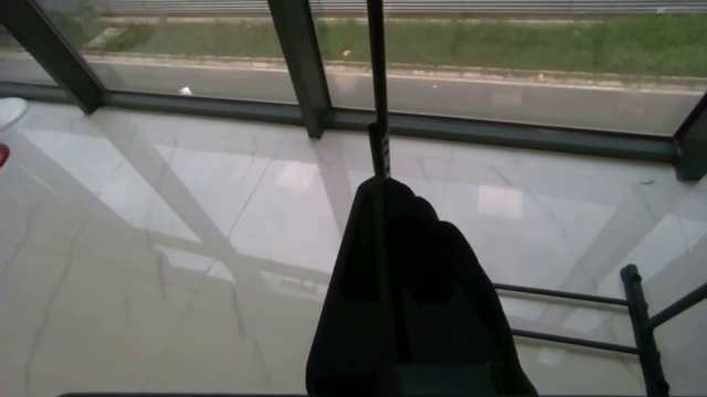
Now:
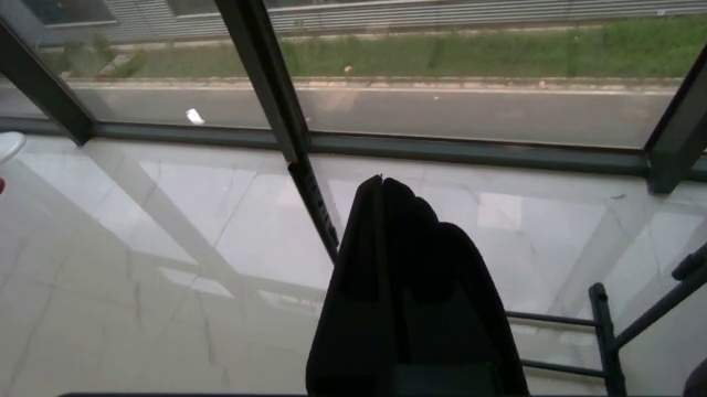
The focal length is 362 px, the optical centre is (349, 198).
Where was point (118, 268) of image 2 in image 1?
[135, 243]
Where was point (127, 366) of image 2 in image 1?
[156, 341]
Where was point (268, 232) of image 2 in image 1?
[297, 206]
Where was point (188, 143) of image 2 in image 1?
[198, 118]
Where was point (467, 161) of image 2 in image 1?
[491, 141]
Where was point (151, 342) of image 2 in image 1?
[181, 316]
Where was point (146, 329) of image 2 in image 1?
[173, 303]
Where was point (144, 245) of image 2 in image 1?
[161, 219]
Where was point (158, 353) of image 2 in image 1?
[189, 327]
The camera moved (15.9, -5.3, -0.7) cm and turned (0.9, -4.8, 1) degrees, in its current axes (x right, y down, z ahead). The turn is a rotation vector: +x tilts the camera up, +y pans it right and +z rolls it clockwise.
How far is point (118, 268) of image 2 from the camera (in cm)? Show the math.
Match in image 1: (135, 243)
Lens distortion: small
Corrected for the turn = (135, 243) rotated by (-0.9, 4.8, -1) degrees = (175, 250)
Parallax in x = 175 - 118 = 57 px
Pixels from centre = 175 - 349 = -174 px
Depth = (focal length × move right - pixels from centre × move ahead) / parallax = (362 × 15.9 - (-174) × (-0.7)) / 57 = (5755.8 - 121.8) / 57 = 5634 / 57 = 98.8 cm
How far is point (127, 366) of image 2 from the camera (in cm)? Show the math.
Match in image 1: (156, 341)
Lens distortion: small
Corrected for the turn = (156, 341) rotated by (-0.9, 4.8, -1) degrees = (195, 345)
Parallax in x = 195 - 127 = 68 px
Pixels from centre = 195 - 349 = -154 px
Depth = (focal length × move right - pixels from centre × move ahead) / parallax = (362 × 15.9 - (-154) × (-0.7)) / 68 = (5755.8 - 107.8) / 68 = 5648 / 68 = 83.1 cm
